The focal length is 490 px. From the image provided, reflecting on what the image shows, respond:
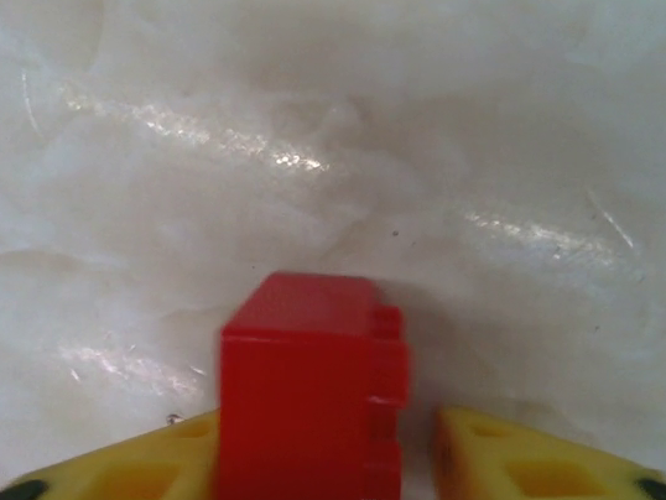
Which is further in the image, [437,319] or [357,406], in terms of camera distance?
[437,319]

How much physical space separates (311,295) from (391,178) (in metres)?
0.025

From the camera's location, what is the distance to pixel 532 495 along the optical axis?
71 millimetres

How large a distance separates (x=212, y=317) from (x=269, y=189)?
1.08 inches

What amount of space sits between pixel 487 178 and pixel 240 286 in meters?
0.049

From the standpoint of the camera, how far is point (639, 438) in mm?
90

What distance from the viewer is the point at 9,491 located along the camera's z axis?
62mm

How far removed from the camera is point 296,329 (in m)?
0.066

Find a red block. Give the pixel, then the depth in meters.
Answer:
(308, 365), 0.065 meters

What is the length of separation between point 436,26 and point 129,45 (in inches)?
2.15

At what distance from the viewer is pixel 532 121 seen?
0.269ft

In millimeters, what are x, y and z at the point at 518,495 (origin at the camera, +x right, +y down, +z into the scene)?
(23, 31, 60)

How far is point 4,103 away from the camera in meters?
0.092

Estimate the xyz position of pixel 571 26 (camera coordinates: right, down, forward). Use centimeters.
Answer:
(3.9, -3.7, 7.9)

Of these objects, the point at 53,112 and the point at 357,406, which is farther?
the point at 53,112

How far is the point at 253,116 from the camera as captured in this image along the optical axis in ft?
0.286

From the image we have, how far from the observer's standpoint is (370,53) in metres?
0.083
